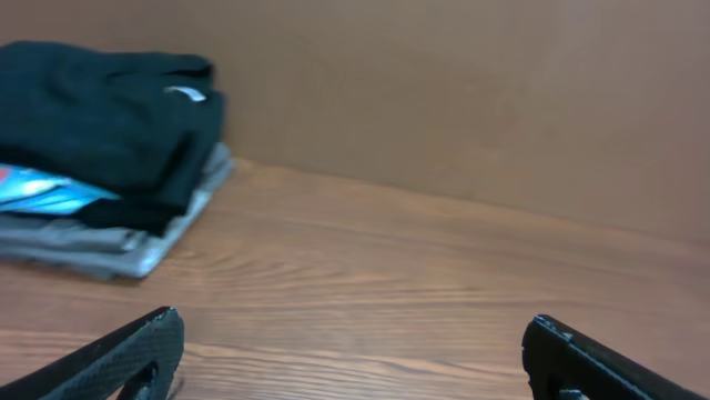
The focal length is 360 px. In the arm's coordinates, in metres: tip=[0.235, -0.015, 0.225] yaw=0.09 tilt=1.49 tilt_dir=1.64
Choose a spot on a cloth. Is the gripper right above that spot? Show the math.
Cloth: pixel (80, 92)
Going straight down, the gripper lands: below the picture
Offset right in the picture ~ -0.264 m
Offset up in the picture ~ 0.295 m
Picture right, in the arm's axes = (cos(yaw), sin(yaw)) = (cos(0.09), sin(0.09)) = (0.996, 0.090)
Picture up, in the arm's axes = (-sin(yaw), cos(yaw)) = (-0.090, 0.996)
Move = offset right * picture right + offset up * picture up = -0.264 * (0.996, 0.090) + 0.295 * (-0.090, 0.996) = (-0.289, 0.270) m
Goal = tip + move = (0.235, -0.015) + (-0.289, 0.270) = (-0.054, 0.255) m
Distance to move = sqrt((-0.289)**2 + 0.270**2) = 0.396 m
Lined up (within 0.02 m)? 0.396 >= 0.02, so no
